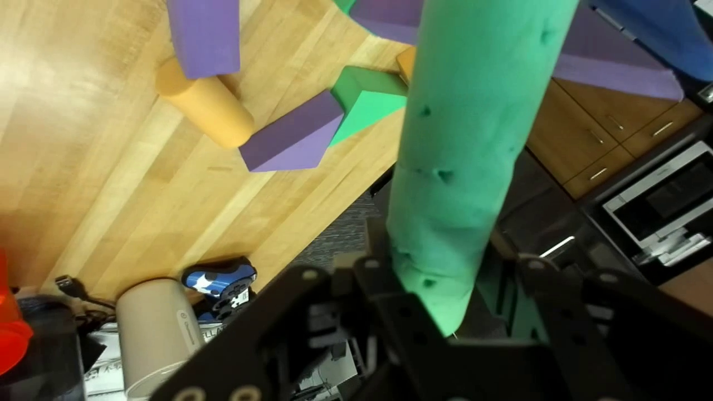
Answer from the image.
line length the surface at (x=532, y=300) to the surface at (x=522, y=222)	2743 mm
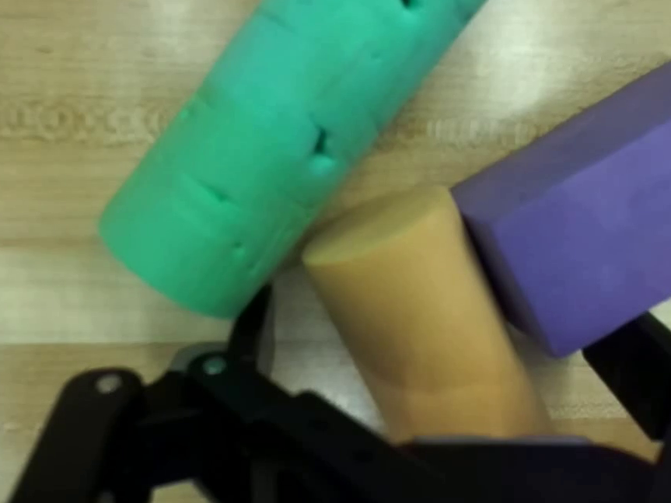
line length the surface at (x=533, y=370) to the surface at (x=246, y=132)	114 mm
